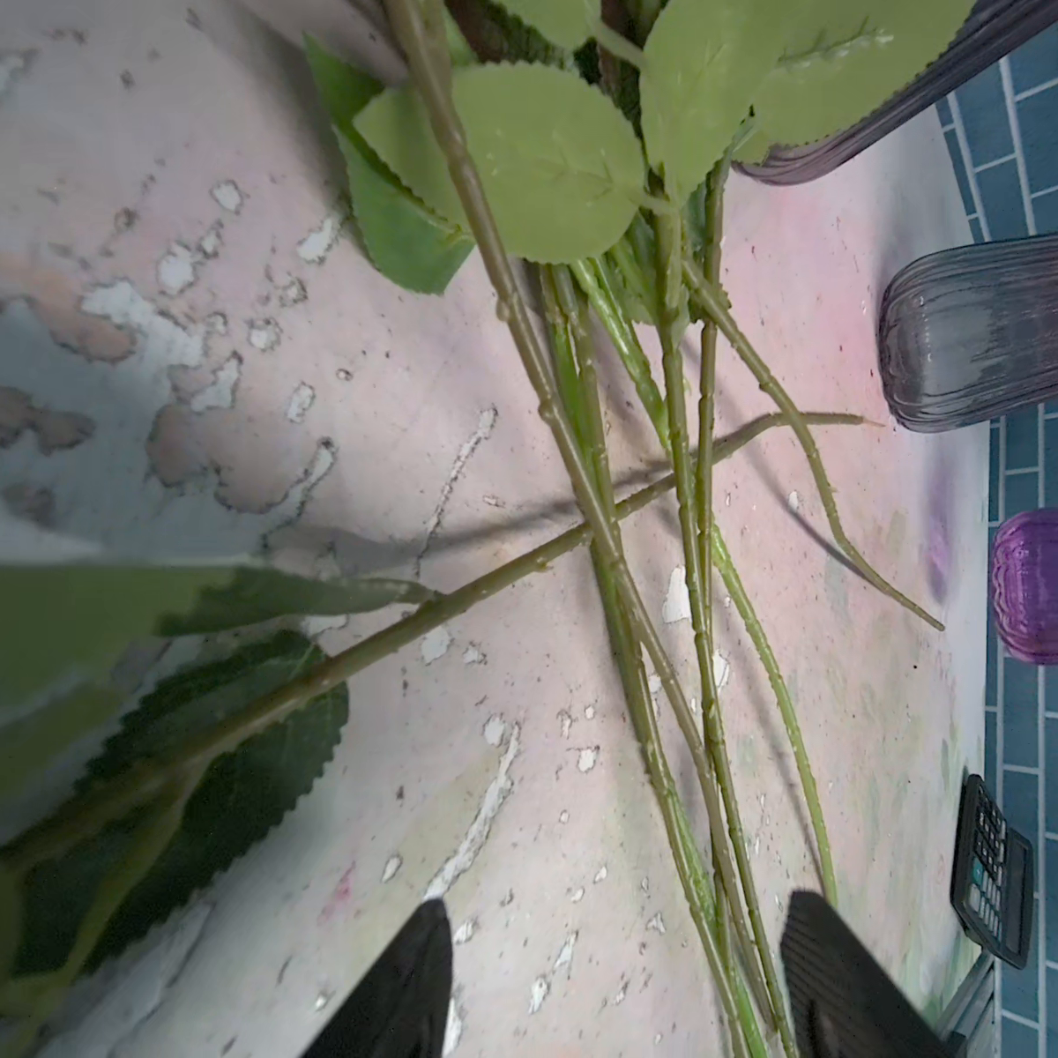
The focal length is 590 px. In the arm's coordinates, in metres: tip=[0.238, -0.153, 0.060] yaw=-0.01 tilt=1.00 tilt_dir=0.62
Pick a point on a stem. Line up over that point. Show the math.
Stem: at (707, 292)
Spot straight below the gripper: (423, 845)
Offset right in the picture ≈ 0.056 m
Offset up in the picture ≈ 0.122 m
Picture right, in the arm's axes = (cos(yaw), sin(yaw)) = (cos(-0.01), sin(-0.01)) = (1.000, -0.010)
Picture up, in the arm's axes = (-sin(yaw), cos(yaw)) = (0.010, 1.000)
Move = offset right · picture right + offset up · picture up = 0.056 · (1.000, -0.010) + 0.122 · (0.010, 1.000) = (0.057, 0.121) m
New position = tip + move = (0.238, -0.153) + (0.057, 0.121) = (0.295, -0.032) m
Length of the move = √(0.057² + 0.121²) = 0.134 m
Lined up before the move (within 0.02 m)? 0.134 ≥ 0.02, so no
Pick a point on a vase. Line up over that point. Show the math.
Vase: at (1019, 321)
Spot straight below the gripper: (423, 845)
Offset right in the picture ≈ 0.318 m
Offset up in the picture ≈ 0.195 m
Picture right, in the arm's axes = (cos(yaw), sin(yaw)) = (cos(-0.01), sin(-0.01)) = (1.000, -0.010)
Picture up, in the arm's axes = (-sin(yaw), cos(yaw)) = (0.010, 1.000)
Move = offset right · picture right + offset up · picture up = 0.318 · (1.000, -0.010) + 0.195 · (0.010, 1.000) = (0.320, 0.192) m
New position = tip + move = (0.238, -0.153) + (0.320, 0.192) = (0.558, 0.039) m
Length of the move = √(0.320² + 0.192²) = 0.373 m
Lined up before the move (within 0.02 m)? 0.373 ≥ 0.02, so no
